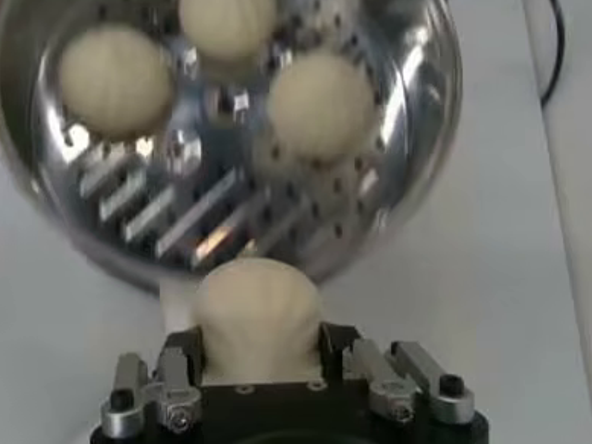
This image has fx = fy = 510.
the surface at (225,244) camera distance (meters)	0.343
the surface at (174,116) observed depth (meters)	0.359
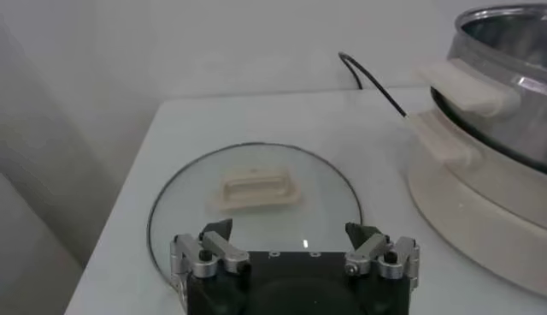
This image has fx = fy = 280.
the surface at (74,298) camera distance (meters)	0.281
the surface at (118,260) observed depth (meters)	0.313
